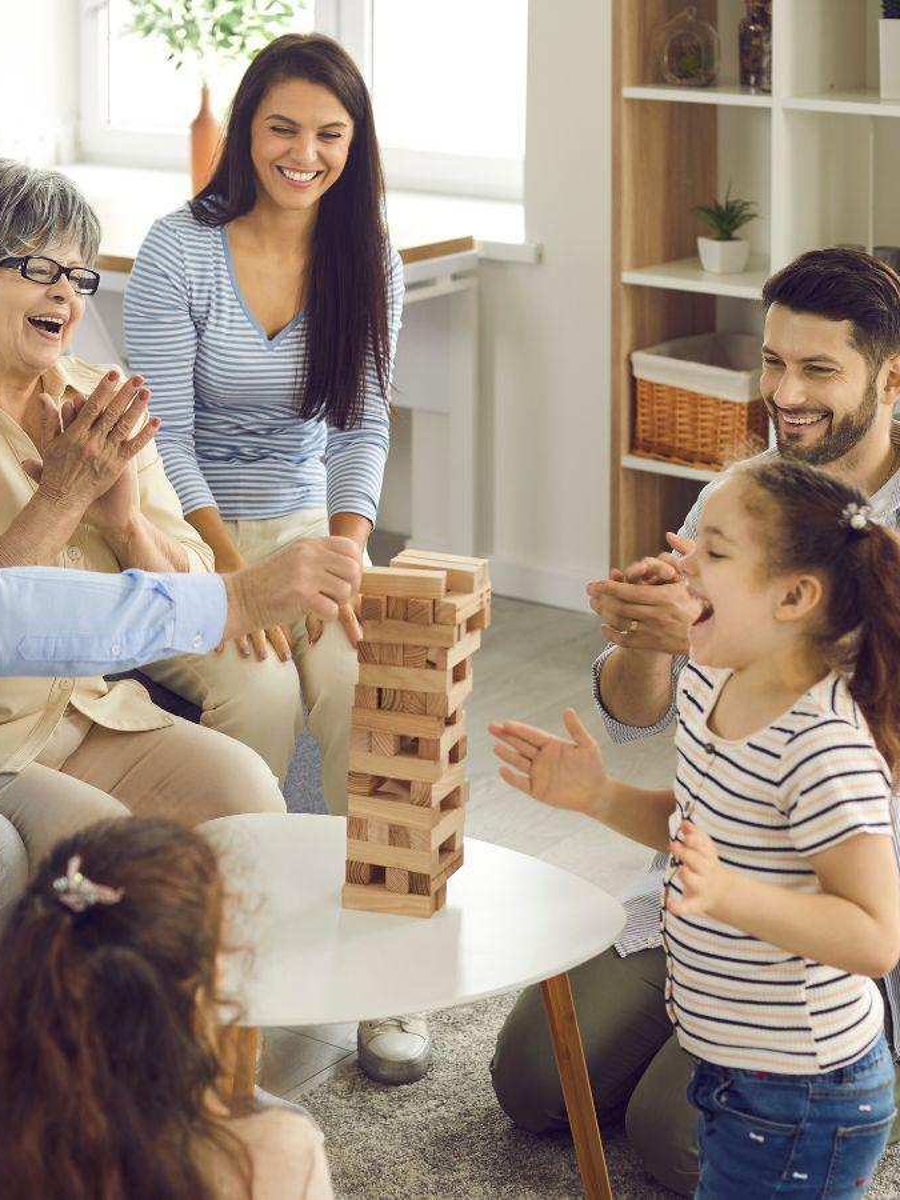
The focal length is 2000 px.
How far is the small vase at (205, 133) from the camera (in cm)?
434.4
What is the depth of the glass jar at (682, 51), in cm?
368.8
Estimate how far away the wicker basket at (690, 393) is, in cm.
374.0
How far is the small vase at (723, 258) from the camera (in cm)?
374.6
